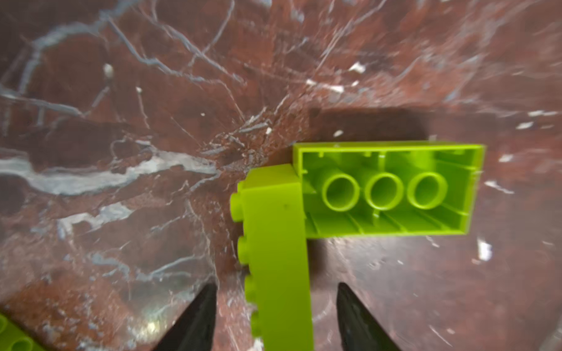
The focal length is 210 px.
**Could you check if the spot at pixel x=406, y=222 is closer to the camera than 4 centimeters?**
no

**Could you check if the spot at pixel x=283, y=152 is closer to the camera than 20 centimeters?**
yes

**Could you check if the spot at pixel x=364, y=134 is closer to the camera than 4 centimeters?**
no

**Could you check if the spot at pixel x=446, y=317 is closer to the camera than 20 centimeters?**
yes

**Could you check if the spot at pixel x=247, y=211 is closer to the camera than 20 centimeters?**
yes

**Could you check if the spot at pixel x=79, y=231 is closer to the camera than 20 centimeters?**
yes

